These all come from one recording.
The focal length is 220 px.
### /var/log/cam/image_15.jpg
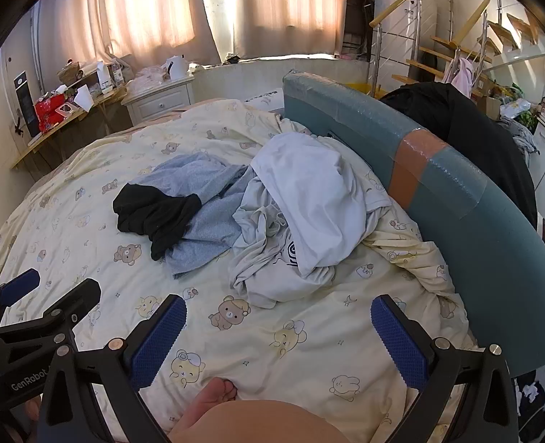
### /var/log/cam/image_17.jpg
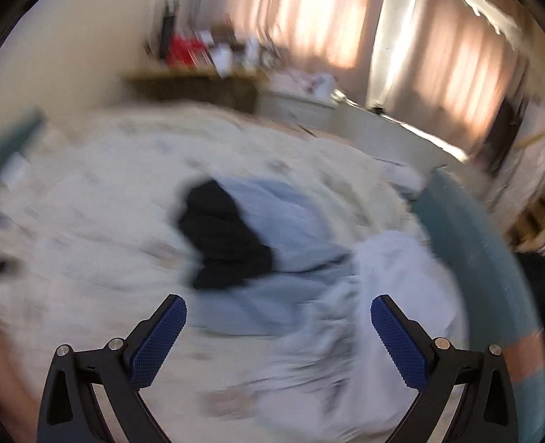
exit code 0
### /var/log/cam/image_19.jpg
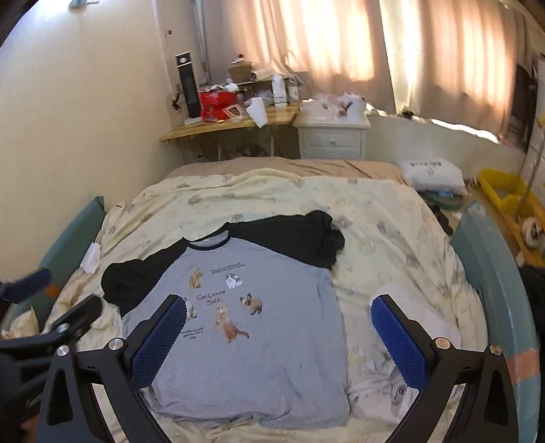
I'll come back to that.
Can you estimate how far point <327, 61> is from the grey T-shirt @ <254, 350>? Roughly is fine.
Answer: 1807 mm.
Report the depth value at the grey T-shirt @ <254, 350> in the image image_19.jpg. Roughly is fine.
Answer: 473 mm.
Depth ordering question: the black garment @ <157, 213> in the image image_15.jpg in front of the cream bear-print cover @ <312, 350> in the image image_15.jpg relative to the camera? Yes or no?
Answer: No.
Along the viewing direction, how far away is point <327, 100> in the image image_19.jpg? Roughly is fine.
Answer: 1404 mm.
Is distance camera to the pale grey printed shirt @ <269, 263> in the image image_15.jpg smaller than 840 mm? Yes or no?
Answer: Yes.
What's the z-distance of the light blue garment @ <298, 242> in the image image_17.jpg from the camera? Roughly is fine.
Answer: 351 mm.
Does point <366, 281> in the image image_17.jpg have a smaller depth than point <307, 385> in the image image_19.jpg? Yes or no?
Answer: Yes.
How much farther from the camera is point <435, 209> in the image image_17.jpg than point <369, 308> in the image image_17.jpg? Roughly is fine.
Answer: 115 mm.
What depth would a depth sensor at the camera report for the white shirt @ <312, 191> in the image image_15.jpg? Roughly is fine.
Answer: 384 mm.
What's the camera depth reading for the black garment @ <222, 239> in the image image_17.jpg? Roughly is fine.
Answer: 356 mm.
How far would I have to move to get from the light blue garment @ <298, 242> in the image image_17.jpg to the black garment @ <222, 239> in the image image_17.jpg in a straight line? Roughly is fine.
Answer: 122 mm.
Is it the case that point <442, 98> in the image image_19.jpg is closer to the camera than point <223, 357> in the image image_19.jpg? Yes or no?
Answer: No.
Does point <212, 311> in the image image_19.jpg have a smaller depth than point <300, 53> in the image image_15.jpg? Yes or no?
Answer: Yes.
